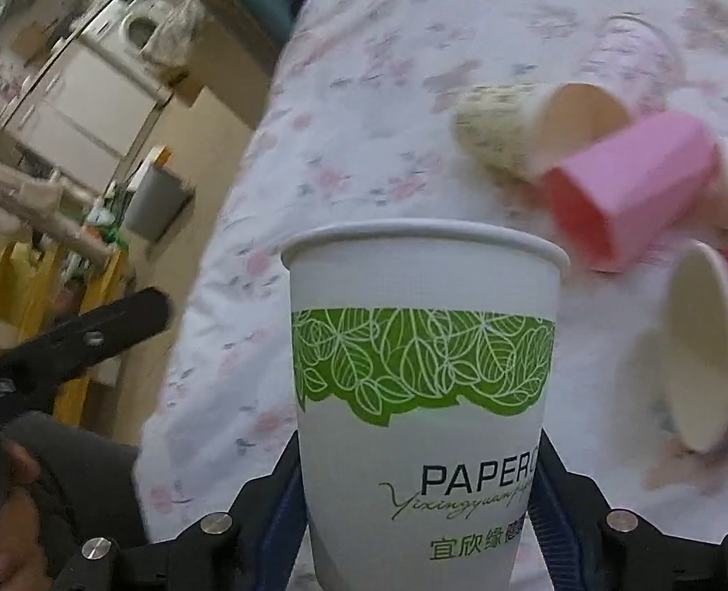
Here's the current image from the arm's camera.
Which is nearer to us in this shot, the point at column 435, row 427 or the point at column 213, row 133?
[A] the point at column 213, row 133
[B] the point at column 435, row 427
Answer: [B] the point at column 435, row 427
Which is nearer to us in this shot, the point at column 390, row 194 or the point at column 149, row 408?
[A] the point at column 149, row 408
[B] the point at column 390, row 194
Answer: [B] the point at column 390, row 194
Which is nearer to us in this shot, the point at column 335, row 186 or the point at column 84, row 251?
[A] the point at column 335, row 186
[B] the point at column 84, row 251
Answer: [A] the point at column 335, row 186
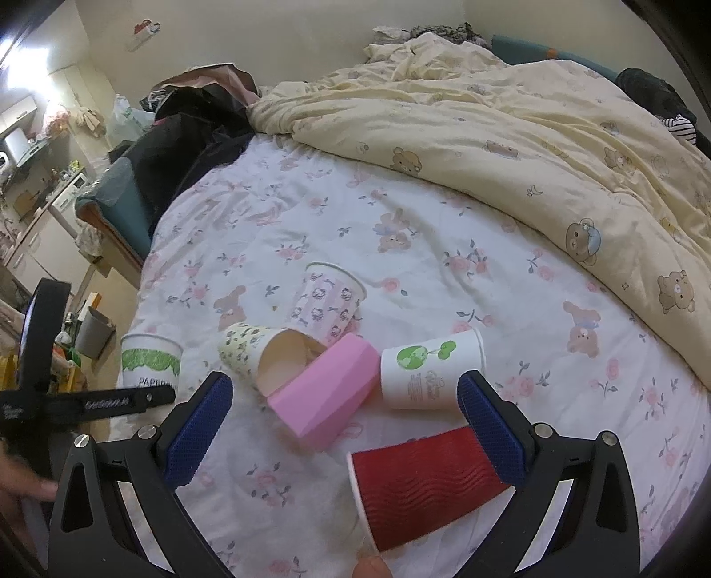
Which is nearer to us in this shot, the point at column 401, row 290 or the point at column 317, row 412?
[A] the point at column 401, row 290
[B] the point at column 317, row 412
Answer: [B] the point at column 317, row 412
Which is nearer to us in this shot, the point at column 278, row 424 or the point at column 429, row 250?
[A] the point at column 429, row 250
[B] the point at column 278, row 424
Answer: [B] the point at column 278, row 424
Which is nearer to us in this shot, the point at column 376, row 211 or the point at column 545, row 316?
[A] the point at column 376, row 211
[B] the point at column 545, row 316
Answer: [B] the point at column 545, row 316
